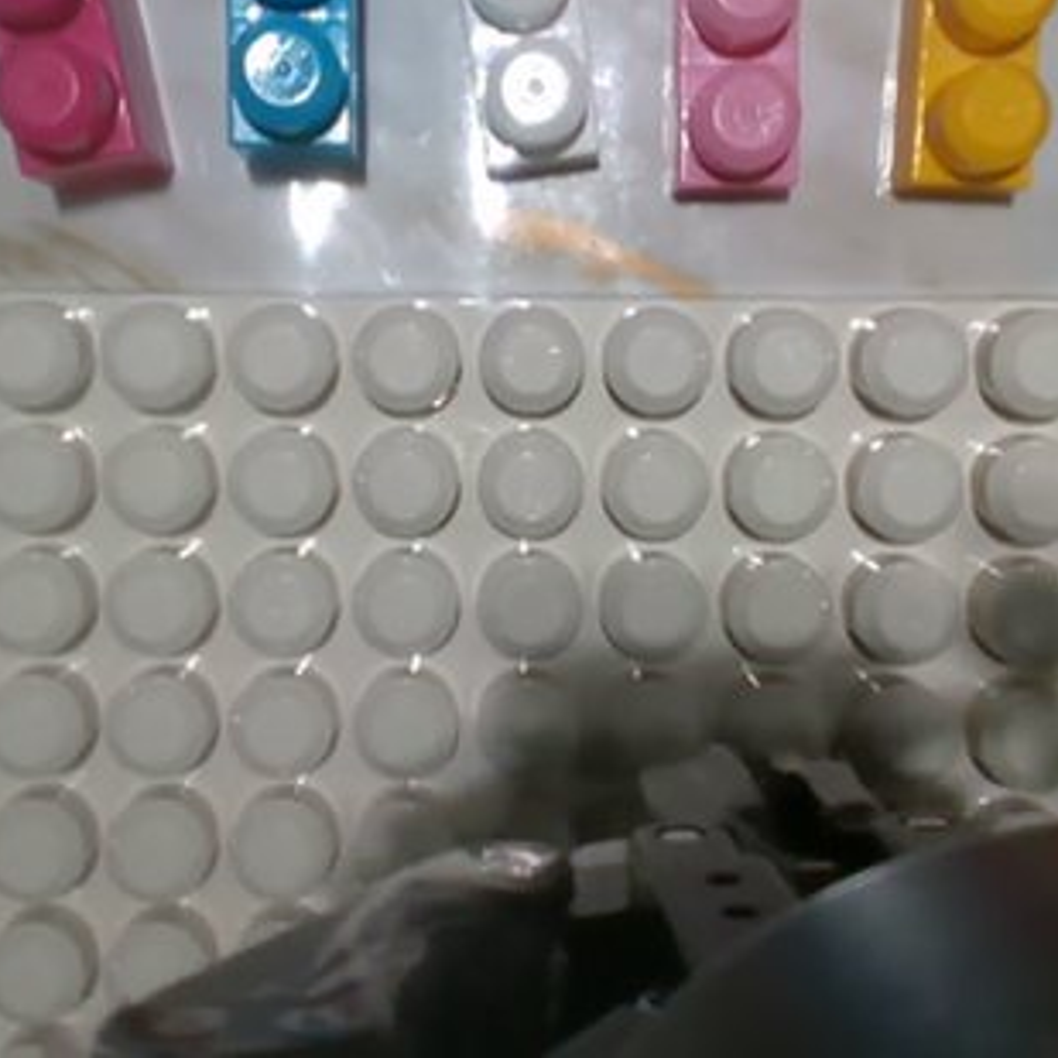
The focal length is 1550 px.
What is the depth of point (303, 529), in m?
0.400
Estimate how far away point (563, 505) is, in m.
0.394
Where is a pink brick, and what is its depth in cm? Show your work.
Location: (737, 63)
Endpoints: (679, 11), (799, 11)
Size in pixels = 799 − 679 = 120 px
True size ≈ 3.0 cm
Depth = focal length × true size / size in pixels = 1550 × 3.0 / 120 = 38.8 cm
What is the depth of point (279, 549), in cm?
40.5
